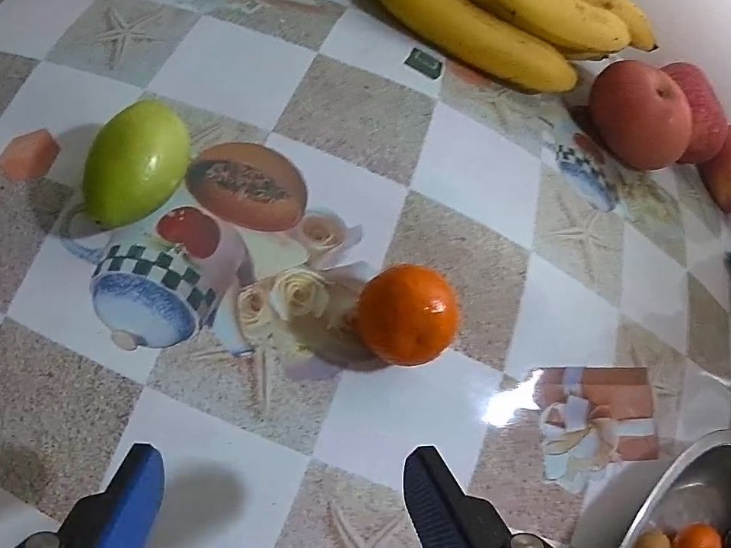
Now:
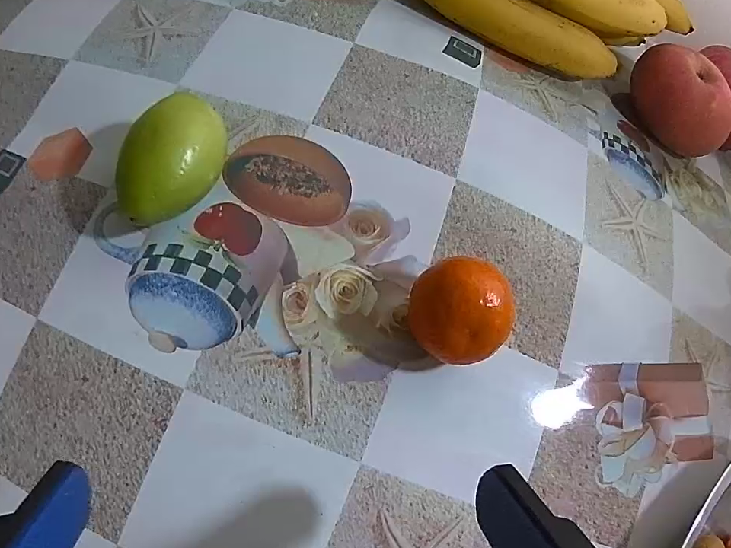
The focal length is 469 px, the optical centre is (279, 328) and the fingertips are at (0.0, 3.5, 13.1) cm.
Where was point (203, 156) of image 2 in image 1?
[167, 162]
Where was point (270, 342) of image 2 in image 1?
[226, 342]
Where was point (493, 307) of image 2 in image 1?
[438, 313]
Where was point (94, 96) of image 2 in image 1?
[64, 97]
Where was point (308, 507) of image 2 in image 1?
[261, 498]
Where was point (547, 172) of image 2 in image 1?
[499, 183]
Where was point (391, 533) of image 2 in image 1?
[340, 524]
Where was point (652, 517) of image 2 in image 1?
[596, 512]
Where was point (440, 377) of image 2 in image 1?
[388, 377]
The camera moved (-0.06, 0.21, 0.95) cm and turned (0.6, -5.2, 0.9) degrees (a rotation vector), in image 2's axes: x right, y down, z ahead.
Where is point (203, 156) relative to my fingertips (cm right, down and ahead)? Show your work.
Same point in image 1: (167, 162)
Lens distortion: small
Corrected for the turn = (167, 162) rotated by (-0.6, 5.2, -0.9) degrees = (209, 172)
Parallax in y = 172 − 156 = 16 px
Pixels from centre = 172 − 328 = -156 px
Depth = (focal length × move down − pixels from centre × move ahead) ÷ parallax = (469 × 0.21 − (-156) × 0.95) ÷ 16 = (98.49 − (-148.2)) ÷ 16 = 246.69 ÷ 16 = 15.4 cm
Right of the camera ≈ -2.6 cm
Down from the camera ≈ -6.0 cm
Offset = (right, down, depth) − fingertips = (-2.6, -6.0, 15.4) − (0.0, 3.5, 13.1) = (-2.6, -9.5, 2.3) cm
Between the fingers? no
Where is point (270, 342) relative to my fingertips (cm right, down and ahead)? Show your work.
Same point in image 1: (226, 342)
Lens distortion: small
Corrected for the turn = (226, 342) rotated by (-0.6, 5.2, -0.9) degrees = (269, 347)
Parallax in y = 347 − 342 = 5 px, too small to triangulate
Estimated depth ≈ 16.7 cm
Right of the camera = (x − centre x) × depth ÷ focal length = (270 − 279) × 16.7 ÷ 469 = -0.3 cm
Down from the camera = (y − centre y) × depth ÷ focal length = (342 − 328) × 16.7 ÷ 469 = 0.5 cm
Offset = (right, down, depth) − fingertips = (-0.3, 0.5, 16.7) − (0.0, 3.5, 13.1) = (-0.3, -3.0, 3.6) cm
Between the fingers? no
